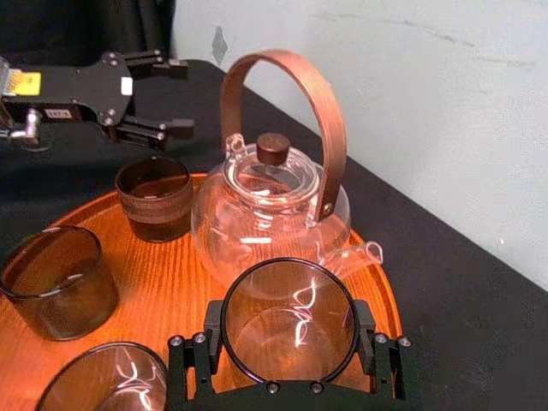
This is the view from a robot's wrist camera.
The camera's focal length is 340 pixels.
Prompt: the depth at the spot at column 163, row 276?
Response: 31.0 centimetres

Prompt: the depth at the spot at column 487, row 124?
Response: 31.9 centimetres

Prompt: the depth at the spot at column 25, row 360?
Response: 24.4 centimetres

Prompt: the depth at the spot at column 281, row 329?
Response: 20.2 centimetres

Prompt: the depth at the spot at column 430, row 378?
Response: 25.2 centimetres

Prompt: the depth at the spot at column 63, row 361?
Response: 24.5 centimetres

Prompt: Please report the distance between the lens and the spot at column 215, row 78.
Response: 71.1 centimetres

